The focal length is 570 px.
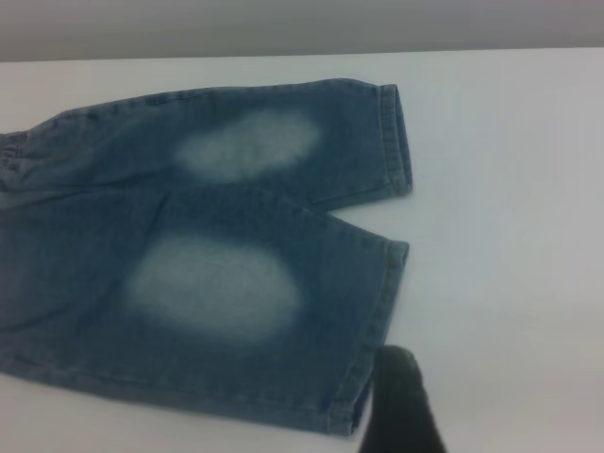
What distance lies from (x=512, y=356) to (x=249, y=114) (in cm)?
39.0

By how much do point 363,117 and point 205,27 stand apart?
0.301 metres

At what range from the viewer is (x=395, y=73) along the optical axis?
0.692 m

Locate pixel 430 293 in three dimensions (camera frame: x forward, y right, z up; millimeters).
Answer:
(493, 115, -53)

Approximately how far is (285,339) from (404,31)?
18.54 inches

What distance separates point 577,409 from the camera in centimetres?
41.6

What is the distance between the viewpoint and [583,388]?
1.393 feet

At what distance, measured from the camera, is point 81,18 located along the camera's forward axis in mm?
827

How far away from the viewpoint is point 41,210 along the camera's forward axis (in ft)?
2.014

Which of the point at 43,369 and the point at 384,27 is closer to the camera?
the point at 43,369

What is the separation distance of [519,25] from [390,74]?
180 mm

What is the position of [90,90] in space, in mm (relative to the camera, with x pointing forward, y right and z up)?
(768, -274, 188)

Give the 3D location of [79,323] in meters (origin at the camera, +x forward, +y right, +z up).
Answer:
(0.518, -0.195, -0.082)

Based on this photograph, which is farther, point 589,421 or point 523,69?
point 523,69

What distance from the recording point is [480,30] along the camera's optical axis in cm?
73.5

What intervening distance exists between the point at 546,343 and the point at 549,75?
0.338 metres

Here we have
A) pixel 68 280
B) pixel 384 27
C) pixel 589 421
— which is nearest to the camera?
pixel 589 421

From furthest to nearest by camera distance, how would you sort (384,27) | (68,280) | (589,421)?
(384,27), (68,280), (589,421)

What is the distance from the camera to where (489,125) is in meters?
0.611

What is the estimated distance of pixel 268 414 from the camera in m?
0.441

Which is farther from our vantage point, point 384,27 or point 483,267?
point 384,27

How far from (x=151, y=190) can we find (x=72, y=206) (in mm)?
86

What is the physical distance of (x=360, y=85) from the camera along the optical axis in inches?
26.46
